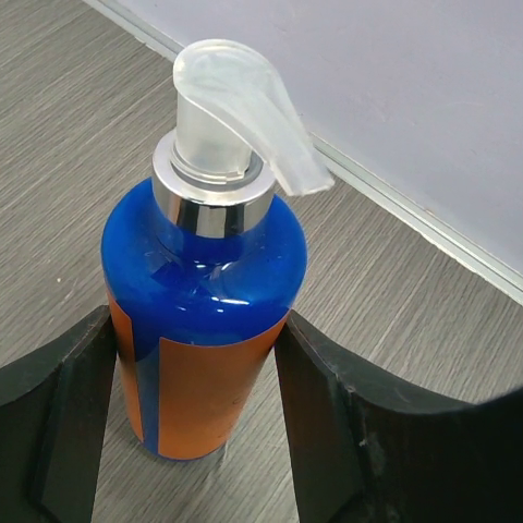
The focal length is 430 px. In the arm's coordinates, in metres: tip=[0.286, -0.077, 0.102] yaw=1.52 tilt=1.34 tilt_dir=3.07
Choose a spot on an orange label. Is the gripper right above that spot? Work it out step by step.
Orange label: at (210, 392)
Going straight down, the gripper lands at: (196, 317)
Offset right in the picture ~ 0.004 m
Offset up in the picture ~ -0.026 m
Picture right, in the arm's axes = (cos(yaw), sin(yaw)) = (cos(1.52), sin(1.52)) = (0.051, 0.999)
Picture up, in the arm's axes = (-sin(yaw), cos(yaw)) = (-0.999, 0.051)
Move = offset right * picture right + offset up * picture up = 0.004 * (0.051, 0.999) + (-0.026) * (-0.999, 0.051) = (0.026, 0.003) m
Target = tip + move = (0.286, -0.077) + (0.026, 0.003) = (0.312, -0.074) m
Distance to move = sqrt(0.026**2 + 0.003**2) = 0.026 m
Lined up (within 0.02 m)? 0.026 >= 0.02, so no
